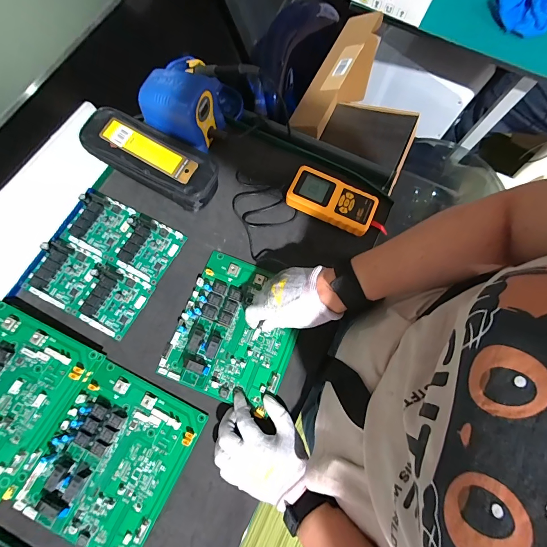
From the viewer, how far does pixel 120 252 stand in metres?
0.51

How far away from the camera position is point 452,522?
0.17 metres

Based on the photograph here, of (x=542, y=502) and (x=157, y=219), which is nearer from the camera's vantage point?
(x=542, y=502)

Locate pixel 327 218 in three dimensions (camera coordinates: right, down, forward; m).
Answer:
(0.088, -0.089, 0.521)

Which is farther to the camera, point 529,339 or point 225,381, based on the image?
point 225,381

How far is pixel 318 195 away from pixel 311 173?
0.132 ft

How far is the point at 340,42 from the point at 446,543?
95.9 cm

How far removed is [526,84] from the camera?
2.754ft

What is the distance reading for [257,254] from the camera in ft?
1.71

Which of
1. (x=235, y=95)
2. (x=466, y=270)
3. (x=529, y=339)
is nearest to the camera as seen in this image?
(x=529, y=339)

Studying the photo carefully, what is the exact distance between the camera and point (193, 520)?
415mm

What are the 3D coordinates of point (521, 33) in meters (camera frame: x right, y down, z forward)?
(0.604, -0.584, 0.779)

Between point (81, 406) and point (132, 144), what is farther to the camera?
point (132, 144)

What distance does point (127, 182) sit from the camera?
1.783 ft

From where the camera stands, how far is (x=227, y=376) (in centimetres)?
46.2

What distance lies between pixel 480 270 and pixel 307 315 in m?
0.20

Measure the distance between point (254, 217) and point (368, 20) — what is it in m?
0.62

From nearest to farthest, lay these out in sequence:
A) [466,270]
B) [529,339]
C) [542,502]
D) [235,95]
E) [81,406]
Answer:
[542,502]
[529,339]
[466,270]
[81,406]
[235,95]

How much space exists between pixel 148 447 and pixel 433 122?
126.6cm

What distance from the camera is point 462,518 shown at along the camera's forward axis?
16.7cm

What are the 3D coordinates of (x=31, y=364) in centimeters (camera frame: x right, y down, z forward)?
(-32.9, 12.4, 43.7)

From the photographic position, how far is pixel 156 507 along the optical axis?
0.41 m

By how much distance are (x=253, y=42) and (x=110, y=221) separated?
723 millimetres
